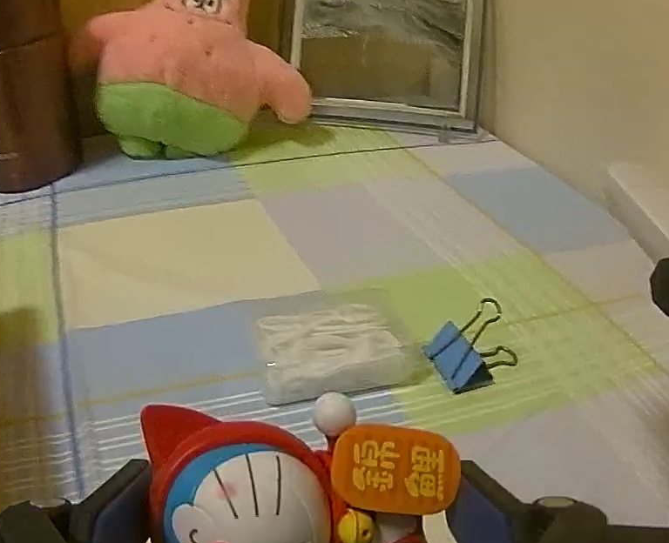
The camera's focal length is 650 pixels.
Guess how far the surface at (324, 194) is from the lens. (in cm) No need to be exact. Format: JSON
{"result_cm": 56}

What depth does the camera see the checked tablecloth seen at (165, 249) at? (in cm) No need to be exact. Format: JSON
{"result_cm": 47}

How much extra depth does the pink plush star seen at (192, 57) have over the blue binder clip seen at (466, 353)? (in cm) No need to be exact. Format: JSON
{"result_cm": 19}

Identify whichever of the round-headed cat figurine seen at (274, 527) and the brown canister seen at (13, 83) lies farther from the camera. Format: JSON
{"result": "brown canister"}

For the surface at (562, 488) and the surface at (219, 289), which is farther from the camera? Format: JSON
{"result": "surface at (219, 289)"}

